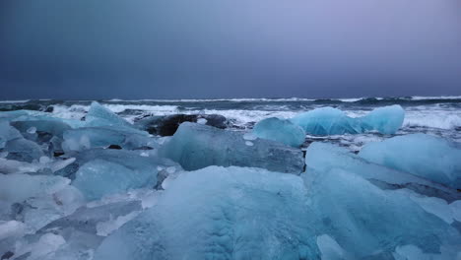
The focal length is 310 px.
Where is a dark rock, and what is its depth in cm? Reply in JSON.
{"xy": [176, 120], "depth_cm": 421.1}
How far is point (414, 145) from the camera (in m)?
1.871
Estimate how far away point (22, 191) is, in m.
1.525
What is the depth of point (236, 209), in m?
1.283
